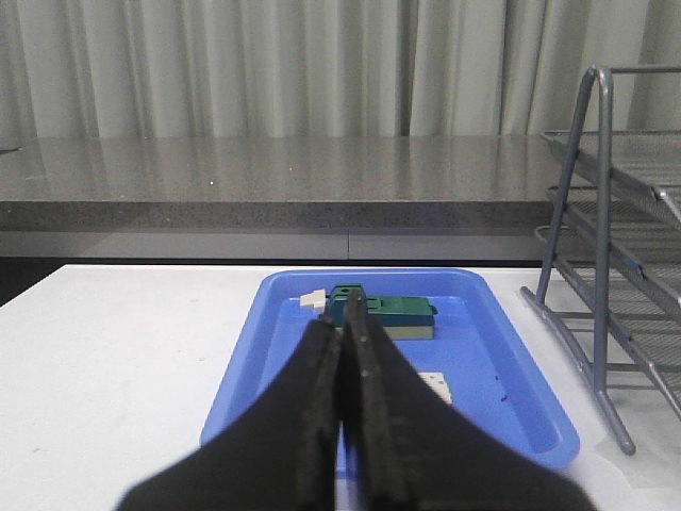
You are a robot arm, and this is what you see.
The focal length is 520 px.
Between the blue tray at (256,367) and the rack at (598,267), what's the distance? Use mm. Leave out the unit.
Answer: 307
The surface at (35,352) and the surface at (232,217): how much farther off is the second one? Use mm. Leave out the unit.
Answer: 175
From where the camera stands, is the blue tray at (256,367) or the surface at (130,113) closer?
Answer: blue tray at (256,367)
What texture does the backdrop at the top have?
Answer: It has vertical folds, like a pleated curtain.
How far from the camera would you say the rack at (598,267) is? Use mm. Leave out the unit.
Answer: 428
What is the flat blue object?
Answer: A tray
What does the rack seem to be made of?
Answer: The rack seems to be made of grey metal.
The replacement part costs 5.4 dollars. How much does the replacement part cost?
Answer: 5.4 dollars
